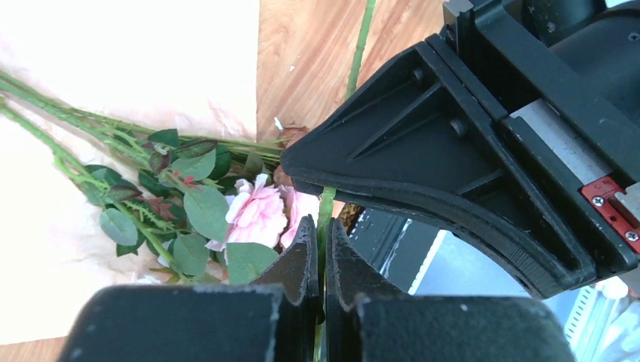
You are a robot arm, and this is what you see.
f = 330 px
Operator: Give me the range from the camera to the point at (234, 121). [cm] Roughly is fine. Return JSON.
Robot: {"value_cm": 34}
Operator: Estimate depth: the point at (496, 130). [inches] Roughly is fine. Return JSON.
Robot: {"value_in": 4}
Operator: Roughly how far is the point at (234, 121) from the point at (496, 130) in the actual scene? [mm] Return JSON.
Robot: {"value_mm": 283}
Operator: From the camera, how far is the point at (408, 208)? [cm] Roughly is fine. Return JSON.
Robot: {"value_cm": 13}
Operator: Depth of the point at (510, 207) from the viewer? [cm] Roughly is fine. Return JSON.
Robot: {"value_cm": 10}
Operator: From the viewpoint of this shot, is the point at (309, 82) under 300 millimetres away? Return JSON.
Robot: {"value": false}
